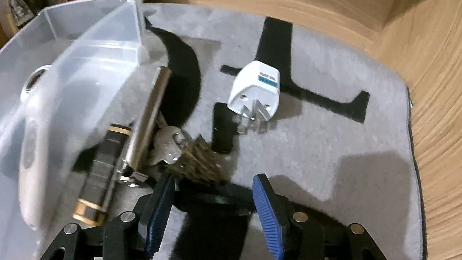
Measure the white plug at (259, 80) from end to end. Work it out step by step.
True size ≈ 4.1 cm
Endpoints: (250, 113), (264, 63)
Size in the image = √((264 - 250)² + (113 - 63)²) = 52 px
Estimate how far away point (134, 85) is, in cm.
17.8
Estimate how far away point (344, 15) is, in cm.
24.0
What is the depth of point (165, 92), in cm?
17.5
